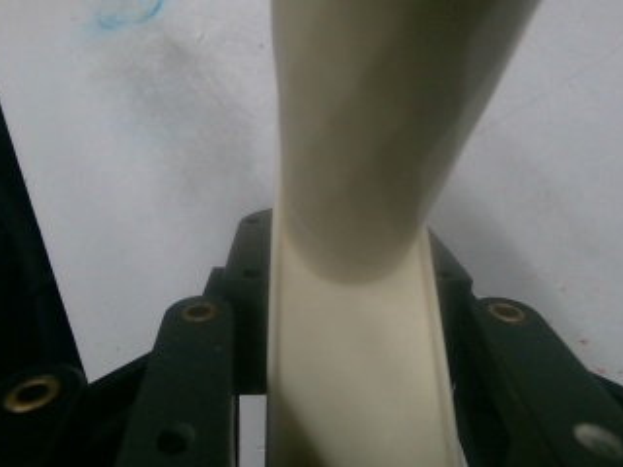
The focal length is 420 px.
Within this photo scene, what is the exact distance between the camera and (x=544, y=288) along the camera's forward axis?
0.594 ft

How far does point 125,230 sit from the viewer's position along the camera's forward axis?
217 millimetres

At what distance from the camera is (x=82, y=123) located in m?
0.249

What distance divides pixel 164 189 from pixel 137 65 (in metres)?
0.096

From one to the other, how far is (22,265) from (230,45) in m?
0.188

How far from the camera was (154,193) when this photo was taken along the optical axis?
22.3 centimetres

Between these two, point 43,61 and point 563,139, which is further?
point 43,61

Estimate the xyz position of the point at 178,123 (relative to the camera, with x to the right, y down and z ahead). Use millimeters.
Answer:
(-76, -63, 239)

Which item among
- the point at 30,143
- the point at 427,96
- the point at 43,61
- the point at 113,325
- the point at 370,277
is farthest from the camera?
the point at 43,61

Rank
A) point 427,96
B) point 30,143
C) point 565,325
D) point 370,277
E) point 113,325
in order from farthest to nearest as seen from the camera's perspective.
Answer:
point 30,143 > point 113,325 > point 565,325 > point 370,277 > point 427,96

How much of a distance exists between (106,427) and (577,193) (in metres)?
0.207

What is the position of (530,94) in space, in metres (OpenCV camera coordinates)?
(0.111, -0.071, 0.217)

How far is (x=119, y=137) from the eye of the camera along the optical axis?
24.1 centimetres

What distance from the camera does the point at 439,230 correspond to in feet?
0.642

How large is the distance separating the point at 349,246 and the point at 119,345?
0.528 feet

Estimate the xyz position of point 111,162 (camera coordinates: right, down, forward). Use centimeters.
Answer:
(-11.3, -4.0, 23.5)

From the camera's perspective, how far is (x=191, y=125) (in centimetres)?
23.7

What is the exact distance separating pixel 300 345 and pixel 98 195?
0.649ft

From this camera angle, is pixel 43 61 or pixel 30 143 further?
pixel 43 61

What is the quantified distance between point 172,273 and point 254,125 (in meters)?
0.091

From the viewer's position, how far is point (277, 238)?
0.278 feet

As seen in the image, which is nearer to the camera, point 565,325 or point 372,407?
point 372,407

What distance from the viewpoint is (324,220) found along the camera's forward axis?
7.2 cm
